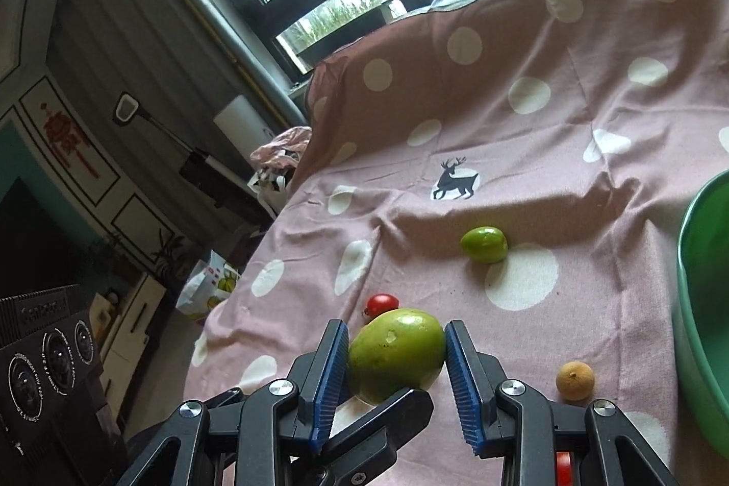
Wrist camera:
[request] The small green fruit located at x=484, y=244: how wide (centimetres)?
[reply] 4.1 cm
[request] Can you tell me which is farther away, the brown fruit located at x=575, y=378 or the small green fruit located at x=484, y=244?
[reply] The small green fruit
